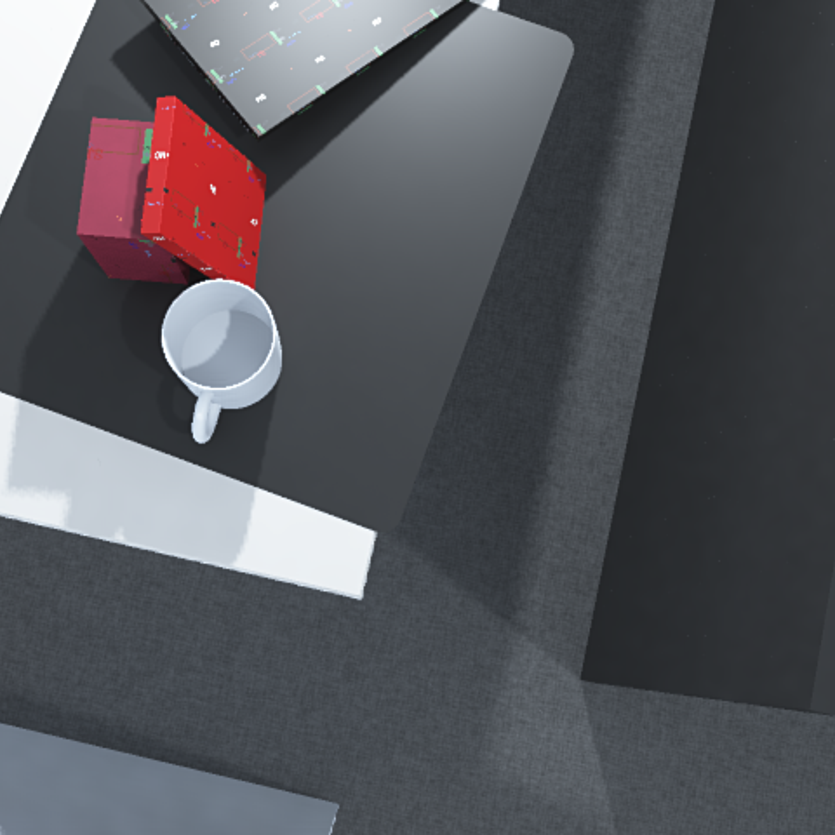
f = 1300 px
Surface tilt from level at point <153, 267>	90 degrees
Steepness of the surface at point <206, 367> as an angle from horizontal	0 degrees
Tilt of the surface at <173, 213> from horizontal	70 degrees
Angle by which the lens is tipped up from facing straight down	10 degrees
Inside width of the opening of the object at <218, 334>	81 mm
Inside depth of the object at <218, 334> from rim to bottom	77 mm
